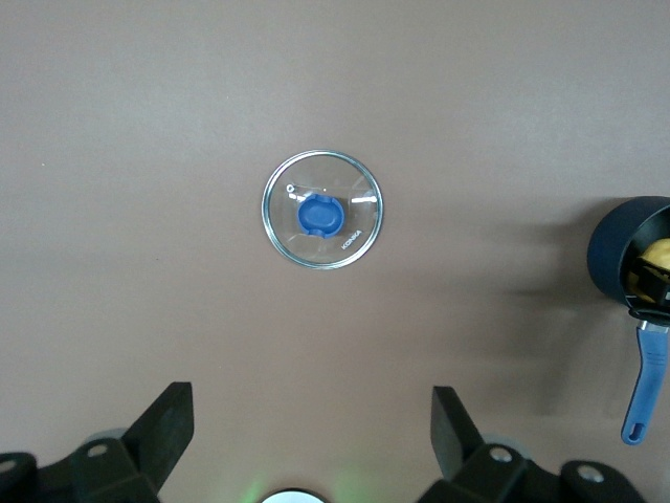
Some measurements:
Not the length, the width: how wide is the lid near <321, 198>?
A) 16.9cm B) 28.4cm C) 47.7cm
A) 16.9cm
